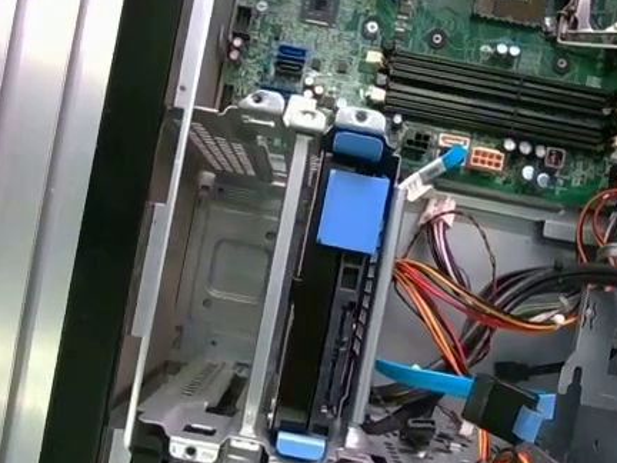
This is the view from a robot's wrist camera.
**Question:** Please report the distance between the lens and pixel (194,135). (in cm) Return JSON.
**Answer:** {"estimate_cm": 24.8}

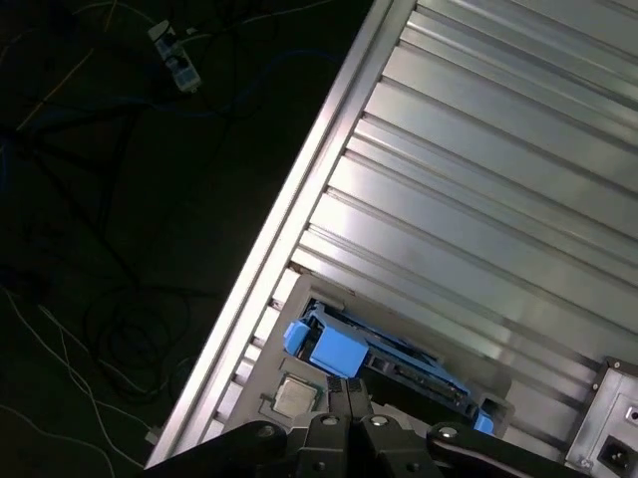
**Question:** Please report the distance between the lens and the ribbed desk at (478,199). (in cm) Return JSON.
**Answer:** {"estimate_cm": 37.0}

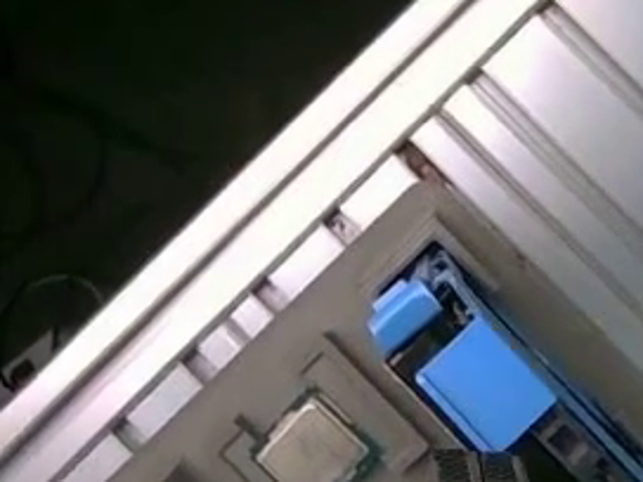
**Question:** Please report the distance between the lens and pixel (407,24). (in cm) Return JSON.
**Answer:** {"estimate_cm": 36.6}

